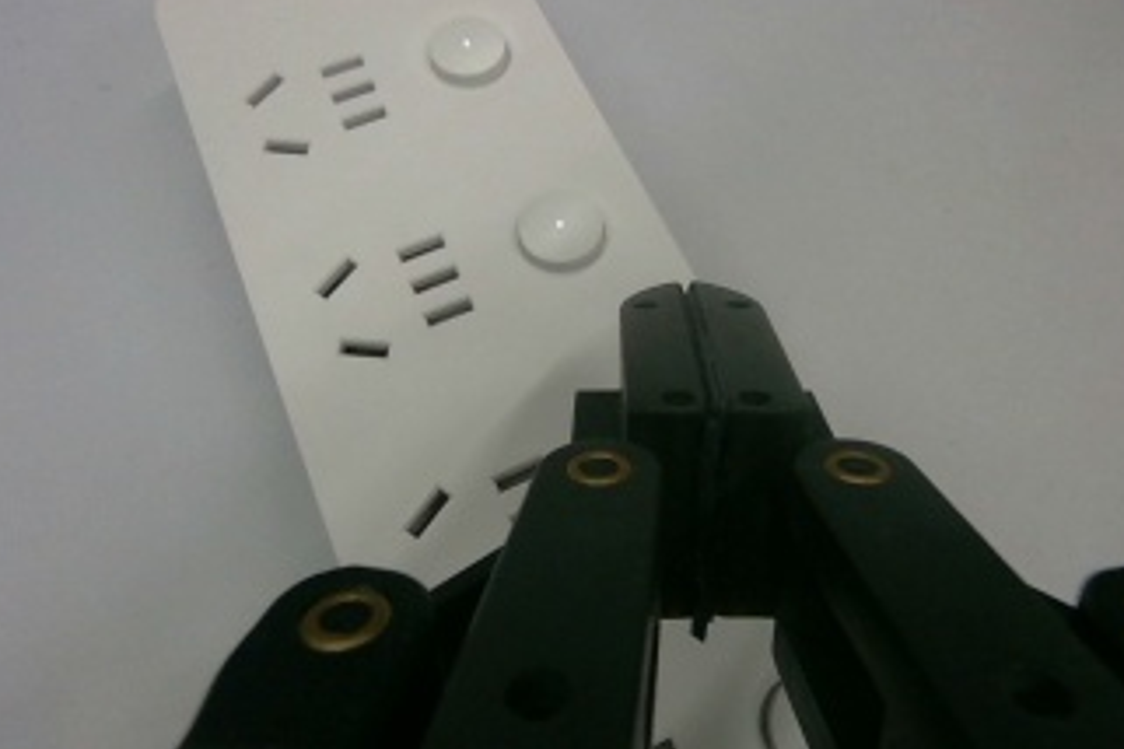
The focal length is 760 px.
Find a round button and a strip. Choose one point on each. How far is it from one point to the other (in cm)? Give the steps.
Round button: at (565, 232), depth ≈ 12.7 cm
Strip: at (323, 194), depth ≈ 13.0 cm
Offset across the image ≈ 4.2 cm
Depth offset = 13.0 − 12.7 = 0.3 cm
Total distance = √(offset across the image² + depth offset²) = √(4.2² + 0.3²) = 4.2 cm
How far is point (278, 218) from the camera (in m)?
0.13
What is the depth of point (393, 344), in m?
0.12
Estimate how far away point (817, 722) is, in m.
0.07
